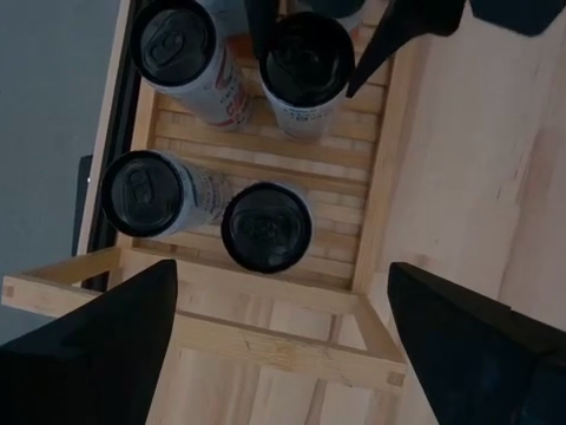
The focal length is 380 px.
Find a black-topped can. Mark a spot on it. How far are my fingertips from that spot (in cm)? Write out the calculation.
Where the fingertips would meet: at (293, 283), depth ≈ 11.0 cm
Black-topped can: at (268, 222), depth ≈ 22.8 cm
Ahead = object depth − fingertip depth = 22.8 − 11.0 = 11.8 cm
Right of the fingertips ≈ -0.4 cm
Down from the fingertips ≈ -1.5 cm
Straight-line distance = √(ahead² + right² + down²) = √(11.8² + (-0.4)² + (-1.5)²) = 11.9 cm
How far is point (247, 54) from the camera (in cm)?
37.0
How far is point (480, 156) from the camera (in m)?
0.357
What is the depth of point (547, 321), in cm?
35.5
